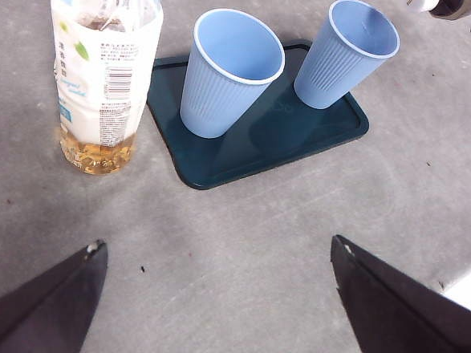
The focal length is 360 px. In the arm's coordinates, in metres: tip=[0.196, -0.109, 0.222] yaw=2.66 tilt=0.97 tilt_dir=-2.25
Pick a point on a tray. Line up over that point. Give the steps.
Tray: at (281, 131)
Spot straight below the gripper: (154, 337)
Gap right in the image ~ 0.122 m
Gap up in the image ~ 0.212 m
Image right, in the arm's axes = (cos(yaw), sin(yaw)) = (cos(2.66), sin(2.66)) = (-0.886, 0.463)
Image up, in the arm's axes = (-sin(yaw), cos(yaw)) = (-0.463, -0.886)
Move = gap right * image right + gap up * image up = 0.122 * (-0.886, 0.463) + 0.212 * (-0.463, -0.886) = (-0.206, -0.131) m
Target = tip + move = (0.196, -0.109) + (-0.206, -0.131) = (-0.010, -0.240) m
Length of the move = sqrt((-0.206)**2 + (-0.131)**2) = 0.244 m
Lined up already (within 0.02 m)? 0.244 >= 0.02, so no
